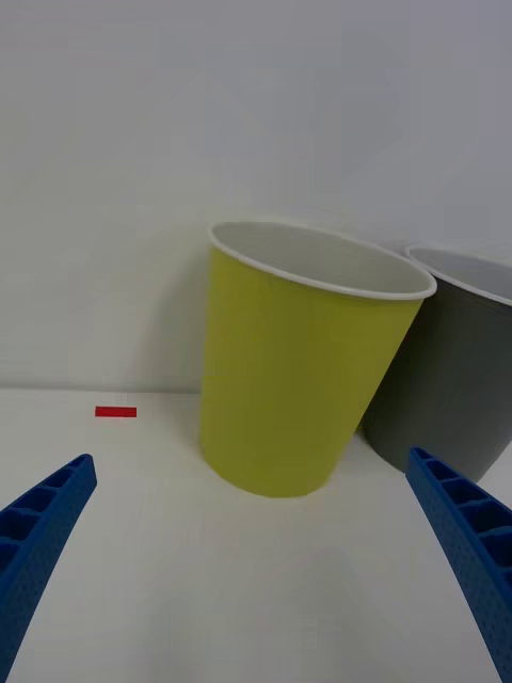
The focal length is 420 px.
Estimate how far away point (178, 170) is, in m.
0.41
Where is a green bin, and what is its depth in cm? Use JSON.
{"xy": [288, 374], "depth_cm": 34.4}
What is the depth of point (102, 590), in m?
0.30
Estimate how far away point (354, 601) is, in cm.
33.5
